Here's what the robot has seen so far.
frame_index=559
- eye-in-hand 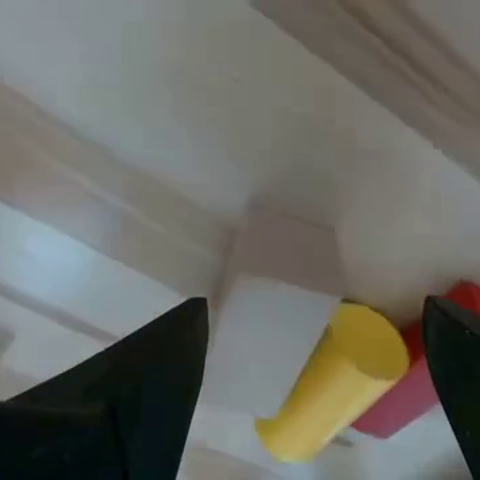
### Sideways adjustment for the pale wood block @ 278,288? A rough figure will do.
My estimate is 10 millimetres left.

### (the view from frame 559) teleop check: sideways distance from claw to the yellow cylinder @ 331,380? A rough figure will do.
It's 7 millimetres right.

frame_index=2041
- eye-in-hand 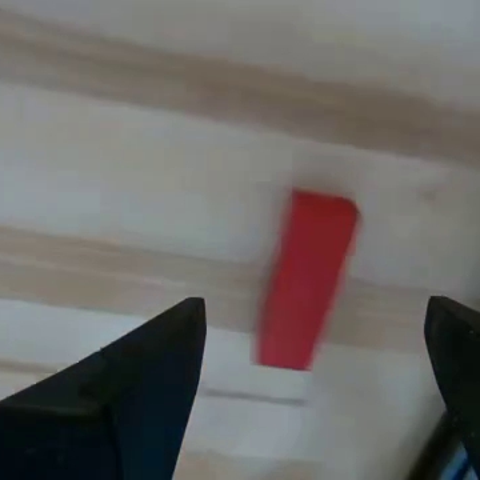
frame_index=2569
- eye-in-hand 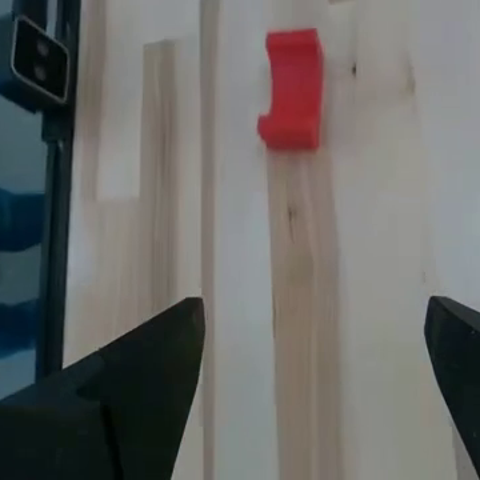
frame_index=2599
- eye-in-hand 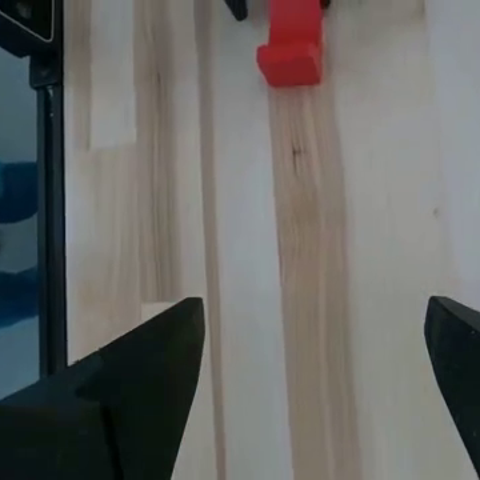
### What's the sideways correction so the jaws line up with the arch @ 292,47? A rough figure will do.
Best guess: 3 millimetres left.

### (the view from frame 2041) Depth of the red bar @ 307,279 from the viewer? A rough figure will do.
Depth: 172 millimetres.

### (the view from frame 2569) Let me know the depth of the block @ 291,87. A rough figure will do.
The depth is 251 millimetres.

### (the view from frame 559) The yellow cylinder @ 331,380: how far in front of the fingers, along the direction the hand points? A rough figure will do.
Close to 17 millimetres.

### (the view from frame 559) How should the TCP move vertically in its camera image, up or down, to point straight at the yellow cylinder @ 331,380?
Down, in the image.

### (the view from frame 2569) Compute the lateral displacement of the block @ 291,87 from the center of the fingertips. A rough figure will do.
My estimate is 2 millimetres left.

